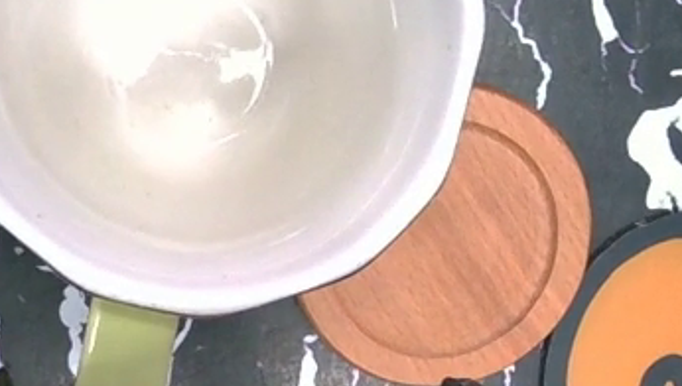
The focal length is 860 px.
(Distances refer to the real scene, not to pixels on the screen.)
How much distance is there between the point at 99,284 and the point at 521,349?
0.549 ft

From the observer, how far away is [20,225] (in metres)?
0.120

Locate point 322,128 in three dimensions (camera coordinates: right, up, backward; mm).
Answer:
(-3, 10, -139)

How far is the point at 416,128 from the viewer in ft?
0.436

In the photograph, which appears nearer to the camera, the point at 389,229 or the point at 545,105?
the point at 389,229

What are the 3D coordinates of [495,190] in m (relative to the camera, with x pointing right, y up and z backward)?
(0.044, 0.000, -0.254)

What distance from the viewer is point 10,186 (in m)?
0.120

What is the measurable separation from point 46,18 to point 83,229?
3.1cm

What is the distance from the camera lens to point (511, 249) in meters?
0.257

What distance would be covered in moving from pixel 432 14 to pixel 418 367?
0.146m

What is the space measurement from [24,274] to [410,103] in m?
0.149

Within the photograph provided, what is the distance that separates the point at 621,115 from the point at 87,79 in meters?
0.180

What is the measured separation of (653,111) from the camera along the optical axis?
0.875 ft

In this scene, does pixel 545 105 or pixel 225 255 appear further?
pixel 545 105

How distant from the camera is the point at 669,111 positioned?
0.268 metres

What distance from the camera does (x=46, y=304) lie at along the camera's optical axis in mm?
240

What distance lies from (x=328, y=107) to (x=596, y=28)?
0.478 feet

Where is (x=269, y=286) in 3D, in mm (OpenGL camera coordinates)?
(-11, -14, -129)

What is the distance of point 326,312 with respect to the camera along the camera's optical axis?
24.8cm

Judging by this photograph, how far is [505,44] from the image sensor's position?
0.256 meters

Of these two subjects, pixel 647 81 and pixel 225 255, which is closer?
pixel 225 255
